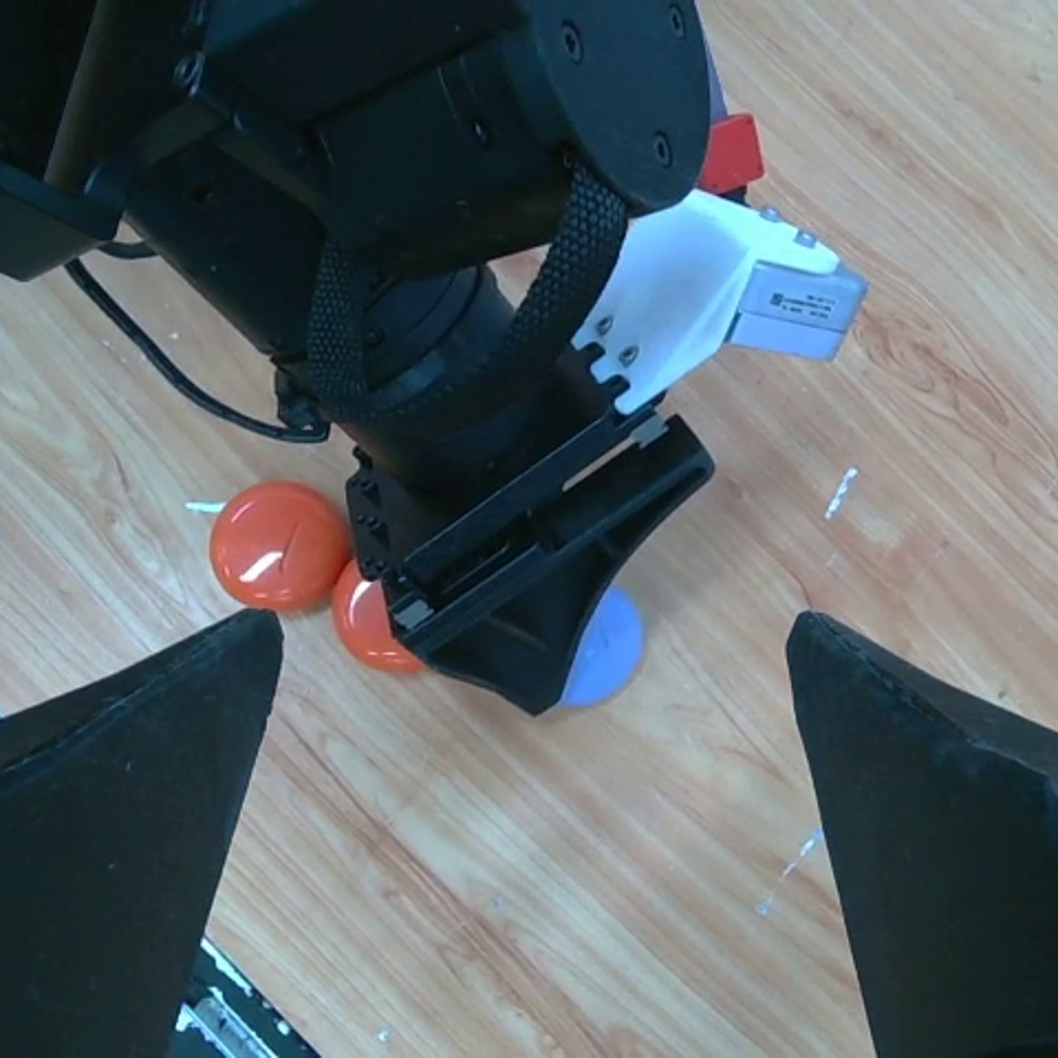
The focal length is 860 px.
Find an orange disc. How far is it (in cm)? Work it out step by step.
Position in the image: (278, 549)
Endpoints: (218, 515), (338, 576)
Apparent size = √((338 − 218)² + (576 − 515)²) = 135 px
Real size ≈ 4.8 cm
Depth = focal length × real size / apparent size = 860 × 4.8 / 135 = 30.6 cm
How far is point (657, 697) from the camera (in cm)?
33.9
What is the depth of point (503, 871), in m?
0.318
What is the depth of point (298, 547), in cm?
31.1
